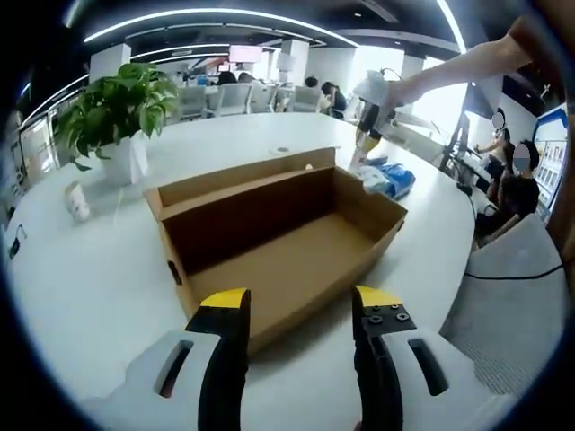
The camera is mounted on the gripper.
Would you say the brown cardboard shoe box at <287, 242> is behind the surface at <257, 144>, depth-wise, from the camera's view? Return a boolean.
False
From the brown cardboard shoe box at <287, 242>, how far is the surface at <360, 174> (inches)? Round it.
8 in.
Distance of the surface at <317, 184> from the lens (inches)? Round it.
13 in.
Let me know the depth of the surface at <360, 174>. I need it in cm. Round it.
37 cm.
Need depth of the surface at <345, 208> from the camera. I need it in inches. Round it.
13 in.
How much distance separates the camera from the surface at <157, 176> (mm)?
392 mm.
